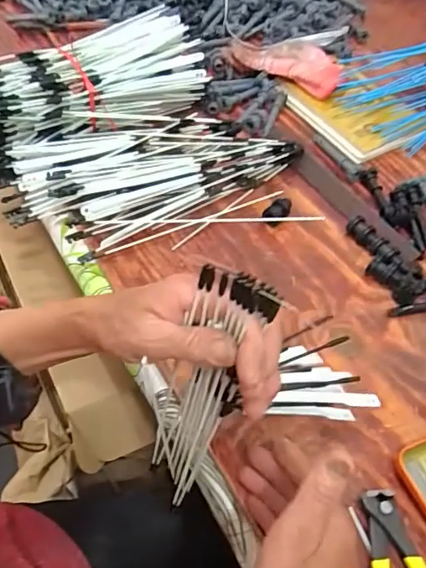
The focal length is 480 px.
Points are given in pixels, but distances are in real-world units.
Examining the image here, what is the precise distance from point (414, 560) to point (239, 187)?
432 mm

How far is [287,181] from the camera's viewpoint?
2.140 ft

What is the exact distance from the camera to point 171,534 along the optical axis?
0.56m

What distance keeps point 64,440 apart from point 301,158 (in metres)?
0.62

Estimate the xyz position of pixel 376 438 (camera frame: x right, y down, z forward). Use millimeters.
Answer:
(146, 140, 436)

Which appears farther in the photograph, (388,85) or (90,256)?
(388,85)

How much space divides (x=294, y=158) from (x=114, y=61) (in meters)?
0.26

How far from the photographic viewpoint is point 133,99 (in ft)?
2.10

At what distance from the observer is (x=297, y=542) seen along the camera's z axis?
0.28 m

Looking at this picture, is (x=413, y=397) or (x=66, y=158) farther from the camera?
(x=66, y=158)

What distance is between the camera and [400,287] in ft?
1.75

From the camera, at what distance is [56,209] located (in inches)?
21.98

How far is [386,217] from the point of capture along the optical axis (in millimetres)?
600

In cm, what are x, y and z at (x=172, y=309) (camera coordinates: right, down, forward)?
(-2.6, 1.6, 29.6)

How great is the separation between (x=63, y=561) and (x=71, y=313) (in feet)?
1.11

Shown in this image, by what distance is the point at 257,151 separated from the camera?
2.059 ft

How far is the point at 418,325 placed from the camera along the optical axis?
0.53 metres

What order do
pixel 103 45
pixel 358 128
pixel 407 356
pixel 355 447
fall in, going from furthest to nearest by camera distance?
pixel 358 128
pixel 103 45
pixel 407 356
pixel 355 447

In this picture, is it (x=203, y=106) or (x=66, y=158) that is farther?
(x=203, y=106)

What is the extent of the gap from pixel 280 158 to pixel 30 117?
31.2cm

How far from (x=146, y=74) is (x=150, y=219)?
208mm

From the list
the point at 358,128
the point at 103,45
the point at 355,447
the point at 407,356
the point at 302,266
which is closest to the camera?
the point at 355,447

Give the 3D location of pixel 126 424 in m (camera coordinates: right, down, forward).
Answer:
(-0.111, 0.180, 0.593)
